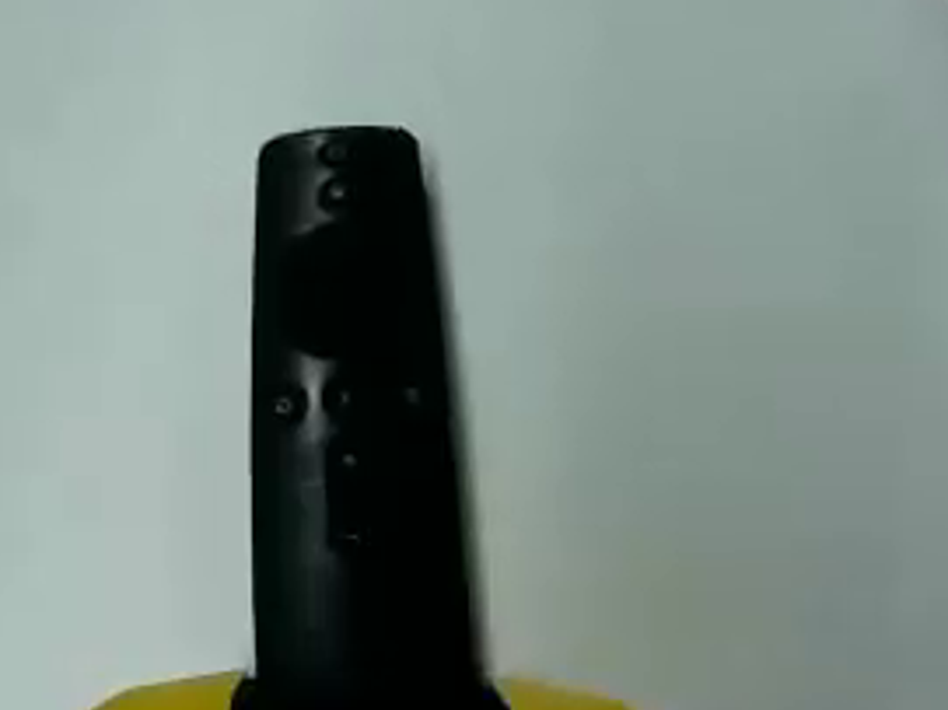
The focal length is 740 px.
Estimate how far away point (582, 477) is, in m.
0.14
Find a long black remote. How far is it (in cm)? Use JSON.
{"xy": [379, 704], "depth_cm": 10.3}
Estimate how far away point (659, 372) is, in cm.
14.9
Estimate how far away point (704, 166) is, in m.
0.17
